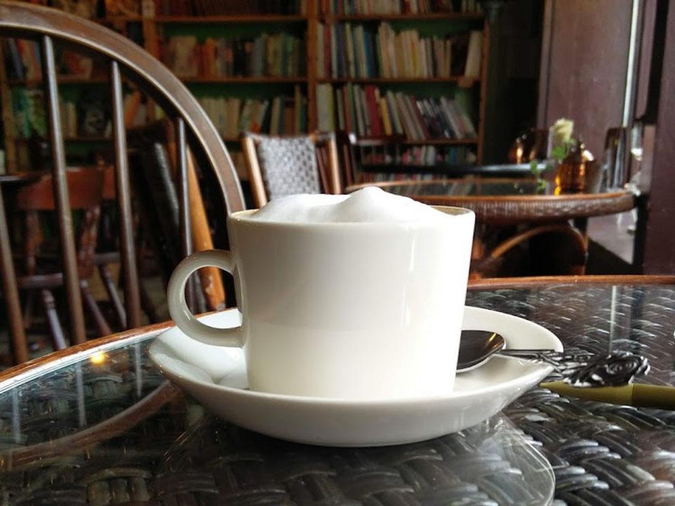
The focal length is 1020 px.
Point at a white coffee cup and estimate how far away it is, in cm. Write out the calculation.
Location: (341, 304)
Opposite edges: (170, 302), (463, 304)
Span in the image = sqrt((463 - 170)^2 + (304 - 302)^2) = 293 px
Actual span ≈ 11.7 cm
Depth = focal length * actual span / span in the image = 1020 * 11.7 / 293 = 40.7 cm
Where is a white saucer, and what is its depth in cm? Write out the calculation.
Location: (346, 413)
Opposite edges: (166, 377), (549, 371)
Span in the image = sqrt((549 - 166)^2 + (377 - 371)^2) = 383 px
Actual span ≈ 14.5 cm
Depth = focal length * actual span / span in the image = 1020 * 14.5 / 383 = 38.6 cm
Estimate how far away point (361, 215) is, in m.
0.405
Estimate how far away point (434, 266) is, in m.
0.409
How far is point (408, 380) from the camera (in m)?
0.411
